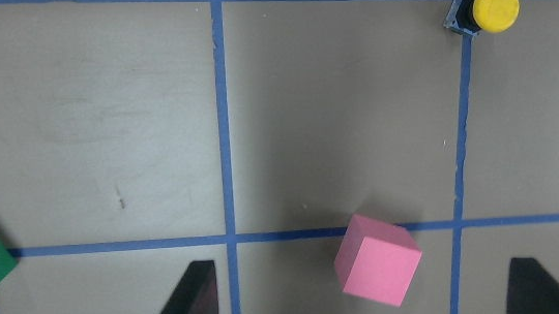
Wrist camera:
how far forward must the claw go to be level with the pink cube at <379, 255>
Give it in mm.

roughly 266 mm

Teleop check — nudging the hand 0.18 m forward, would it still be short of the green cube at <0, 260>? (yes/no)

yes

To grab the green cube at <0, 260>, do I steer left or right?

left

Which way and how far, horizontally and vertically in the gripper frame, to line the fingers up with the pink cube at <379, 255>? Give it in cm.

3.0 cm right; 11.5 cm down

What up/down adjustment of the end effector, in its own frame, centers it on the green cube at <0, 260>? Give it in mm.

121 mm down

